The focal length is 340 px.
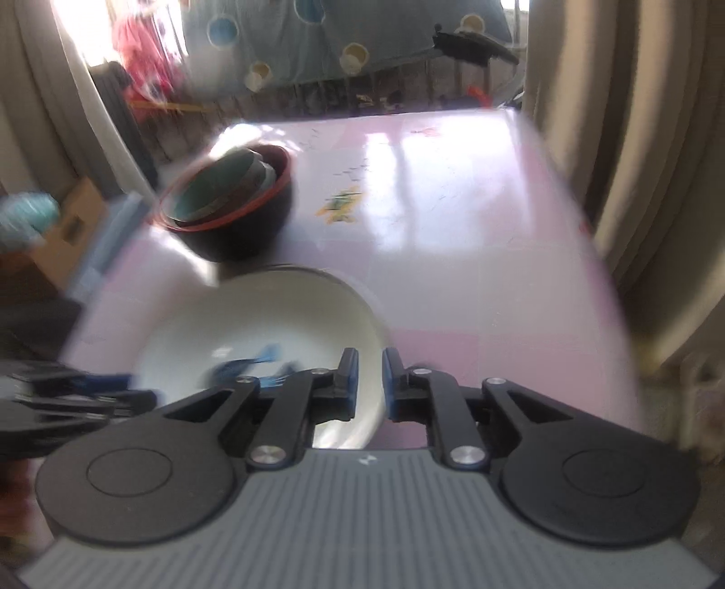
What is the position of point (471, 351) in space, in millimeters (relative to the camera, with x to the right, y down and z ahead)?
(72, 51, 230)

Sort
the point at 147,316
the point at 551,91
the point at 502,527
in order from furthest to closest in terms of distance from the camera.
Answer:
1. the point at 551,91
2. the point at 147,316
3. the point at 502,527

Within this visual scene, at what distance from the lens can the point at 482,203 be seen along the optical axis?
0.320m

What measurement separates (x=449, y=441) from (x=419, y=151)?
0.391 m

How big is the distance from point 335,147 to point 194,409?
0.431 metres

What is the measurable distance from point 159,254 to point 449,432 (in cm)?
41.8

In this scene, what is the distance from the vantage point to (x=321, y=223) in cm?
34.4

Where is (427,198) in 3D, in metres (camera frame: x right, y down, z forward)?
(0.059, -0.084, 0.338)

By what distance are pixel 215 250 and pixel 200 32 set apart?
2124 mm

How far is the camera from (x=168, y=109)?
1897mm

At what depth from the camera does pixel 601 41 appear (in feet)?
0.988

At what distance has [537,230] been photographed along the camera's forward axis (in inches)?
11.23

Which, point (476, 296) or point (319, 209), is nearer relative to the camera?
point (476, 296)

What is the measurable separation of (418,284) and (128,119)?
6.387ft

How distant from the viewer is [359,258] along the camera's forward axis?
0.303 m

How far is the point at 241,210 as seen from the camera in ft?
0.926

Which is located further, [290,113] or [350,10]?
[290,113]

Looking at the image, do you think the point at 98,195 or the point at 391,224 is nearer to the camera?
the point at 391,224

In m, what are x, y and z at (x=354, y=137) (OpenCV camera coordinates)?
(-0.023, -0.203, 0.454)

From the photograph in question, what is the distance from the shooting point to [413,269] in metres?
0.284

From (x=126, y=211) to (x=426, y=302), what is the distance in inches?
32.27

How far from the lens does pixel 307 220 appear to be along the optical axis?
1.149 feet

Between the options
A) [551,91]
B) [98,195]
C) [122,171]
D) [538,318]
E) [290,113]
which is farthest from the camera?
[290,113]
